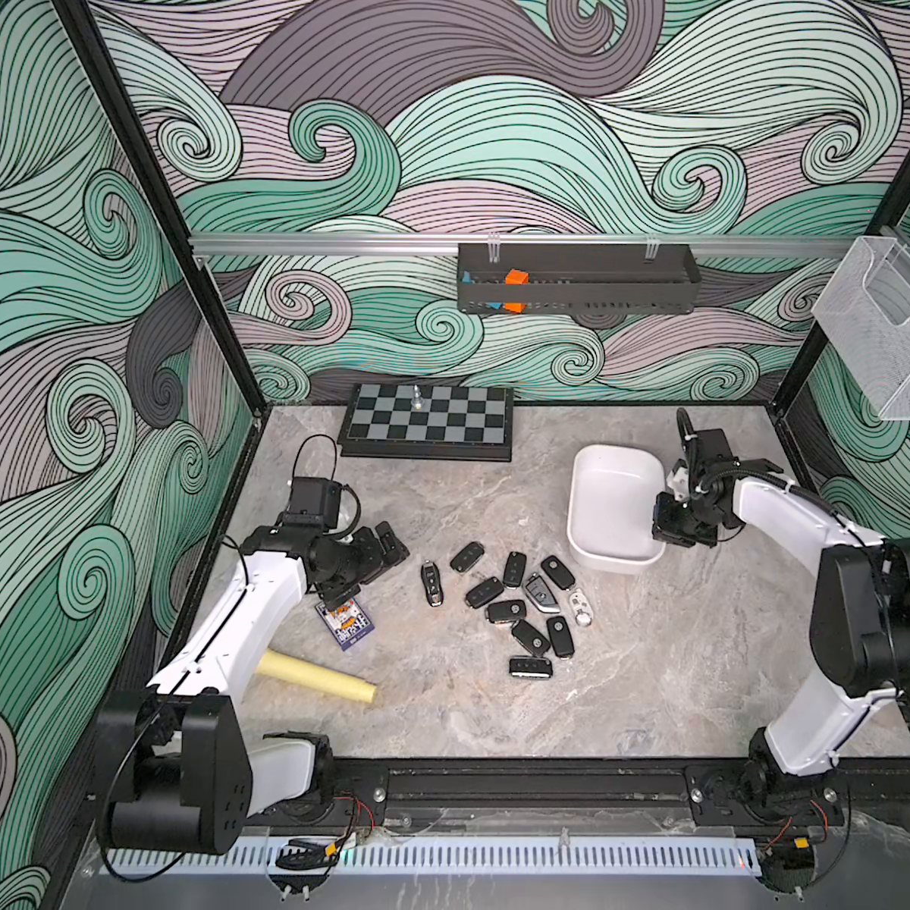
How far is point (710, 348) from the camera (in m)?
1.163
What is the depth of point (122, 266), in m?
0.835
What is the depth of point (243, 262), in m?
1.012
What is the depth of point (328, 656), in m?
0.877
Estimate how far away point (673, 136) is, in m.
0.854
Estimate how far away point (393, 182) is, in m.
0.905
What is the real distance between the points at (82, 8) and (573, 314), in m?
0.858
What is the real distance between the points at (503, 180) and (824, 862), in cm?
106.4
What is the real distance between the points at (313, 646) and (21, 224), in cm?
68.5
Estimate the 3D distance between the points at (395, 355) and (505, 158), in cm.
48.6
